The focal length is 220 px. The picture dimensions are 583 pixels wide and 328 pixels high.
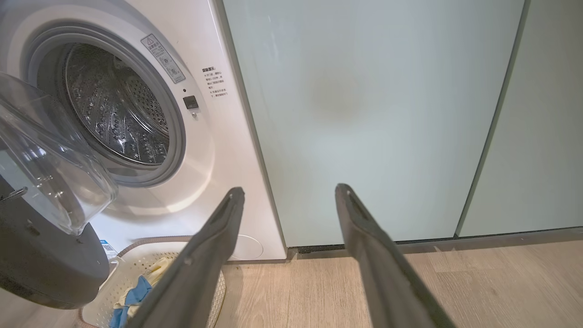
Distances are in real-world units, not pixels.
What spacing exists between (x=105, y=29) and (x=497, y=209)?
821 millimetres

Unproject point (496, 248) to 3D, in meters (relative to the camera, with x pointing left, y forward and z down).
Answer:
(-0.544, 0.563, 0.223)

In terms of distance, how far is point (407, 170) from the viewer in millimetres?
430

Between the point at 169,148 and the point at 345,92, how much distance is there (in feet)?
1.174

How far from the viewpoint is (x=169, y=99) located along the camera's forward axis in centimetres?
39.4

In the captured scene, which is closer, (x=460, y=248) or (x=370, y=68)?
(x=370, y=68)

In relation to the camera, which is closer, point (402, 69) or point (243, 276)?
point (402, 69)

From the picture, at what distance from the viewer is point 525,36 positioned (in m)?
0.300

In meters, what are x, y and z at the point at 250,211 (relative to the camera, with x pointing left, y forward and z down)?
(0.090, 0.513, 0.109)

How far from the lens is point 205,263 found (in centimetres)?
7.0

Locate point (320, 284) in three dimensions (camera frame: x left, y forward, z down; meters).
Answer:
(-0.078, 0.564, 0.305)

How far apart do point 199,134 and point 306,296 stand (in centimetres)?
45.4

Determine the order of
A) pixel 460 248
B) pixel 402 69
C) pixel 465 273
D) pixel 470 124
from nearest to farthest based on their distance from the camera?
pixel 402 69 → pixel 470 124 → pixel 465 273 → pixel 460 248

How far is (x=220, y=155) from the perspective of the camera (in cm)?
43.4

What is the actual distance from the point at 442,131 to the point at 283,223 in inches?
14.73

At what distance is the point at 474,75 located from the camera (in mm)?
334

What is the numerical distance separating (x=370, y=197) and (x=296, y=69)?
29.9 cm

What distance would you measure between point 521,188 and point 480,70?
0.290 metres

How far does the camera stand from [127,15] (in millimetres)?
325

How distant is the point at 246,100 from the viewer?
37.6 cm

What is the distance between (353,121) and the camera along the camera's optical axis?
1.253 ft

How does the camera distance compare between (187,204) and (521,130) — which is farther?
(187,204)

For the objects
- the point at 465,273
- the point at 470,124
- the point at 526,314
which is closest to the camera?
the point at 470,124
